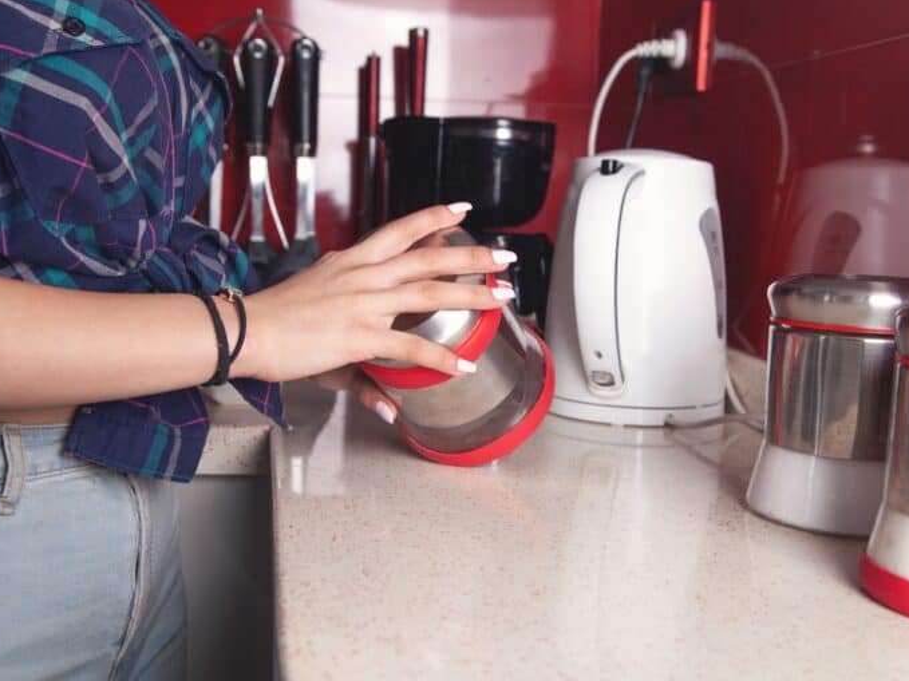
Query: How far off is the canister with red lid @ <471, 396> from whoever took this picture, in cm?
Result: 113.5 cm
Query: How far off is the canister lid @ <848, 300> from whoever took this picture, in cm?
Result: 98.2 cm
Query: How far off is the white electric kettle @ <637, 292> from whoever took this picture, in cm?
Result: 128.2 cm
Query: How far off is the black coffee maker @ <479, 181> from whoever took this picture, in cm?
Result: 151.9 cm
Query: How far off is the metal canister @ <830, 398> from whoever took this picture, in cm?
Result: 100.0 cm
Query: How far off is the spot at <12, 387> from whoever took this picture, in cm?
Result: 92.2 cm
